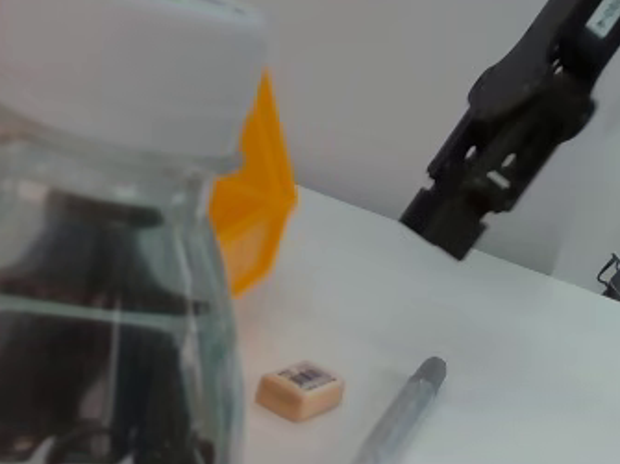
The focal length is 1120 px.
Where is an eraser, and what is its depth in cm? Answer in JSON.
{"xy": [302, 390], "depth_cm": 44.6}
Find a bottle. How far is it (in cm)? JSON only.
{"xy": [56, 387], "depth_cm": 12.8}
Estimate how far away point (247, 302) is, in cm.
55.7
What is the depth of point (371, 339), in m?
0.558
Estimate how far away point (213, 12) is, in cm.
12.9
